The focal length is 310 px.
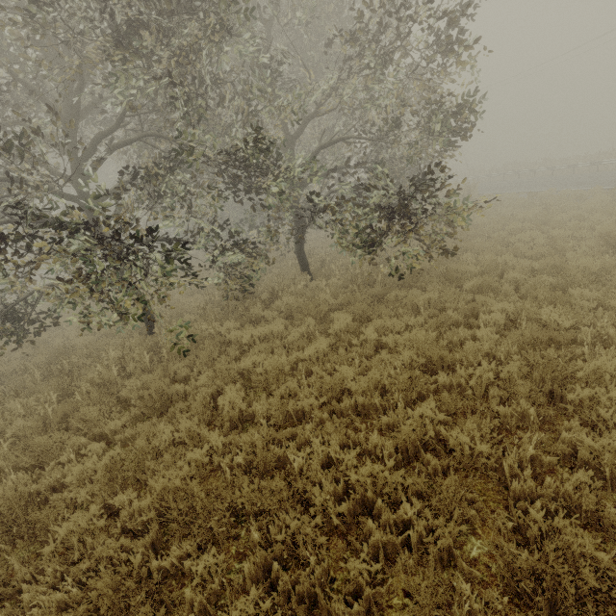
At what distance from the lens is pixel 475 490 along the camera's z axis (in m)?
3.68

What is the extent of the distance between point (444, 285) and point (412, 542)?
22.9ft

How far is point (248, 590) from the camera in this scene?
10.5 ft

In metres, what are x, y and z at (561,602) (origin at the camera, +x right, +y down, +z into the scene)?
(2.09, 2.42, 2.54)

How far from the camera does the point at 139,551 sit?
353 centimetres

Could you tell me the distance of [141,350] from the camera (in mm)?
7926

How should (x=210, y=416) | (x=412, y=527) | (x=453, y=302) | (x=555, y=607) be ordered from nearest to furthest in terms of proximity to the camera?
(x=555, y=607) < (x=412, y=527) < (x=210, y=416) < (x=453, y=302)

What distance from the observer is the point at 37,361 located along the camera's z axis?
9.32 meters

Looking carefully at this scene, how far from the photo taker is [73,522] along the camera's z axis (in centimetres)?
371

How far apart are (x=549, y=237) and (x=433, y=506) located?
12.2 meters

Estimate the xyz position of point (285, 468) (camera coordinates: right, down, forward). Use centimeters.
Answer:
(-33, 236, 454)

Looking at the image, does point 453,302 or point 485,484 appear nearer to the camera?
point 485,484

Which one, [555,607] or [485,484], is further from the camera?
[485,484]

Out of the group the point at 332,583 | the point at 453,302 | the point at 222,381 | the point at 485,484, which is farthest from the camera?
the point at 453,302

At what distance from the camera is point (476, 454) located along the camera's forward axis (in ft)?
12.6

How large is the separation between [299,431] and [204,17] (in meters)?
7.64

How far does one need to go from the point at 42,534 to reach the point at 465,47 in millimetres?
10976

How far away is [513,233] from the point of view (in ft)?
41.0

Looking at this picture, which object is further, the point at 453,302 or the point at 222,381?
the point at 453,302

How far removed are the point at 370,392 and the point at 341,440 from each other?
3.90 feet

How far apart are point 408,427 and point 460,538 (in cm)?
122

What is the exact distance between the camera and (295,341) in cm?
786
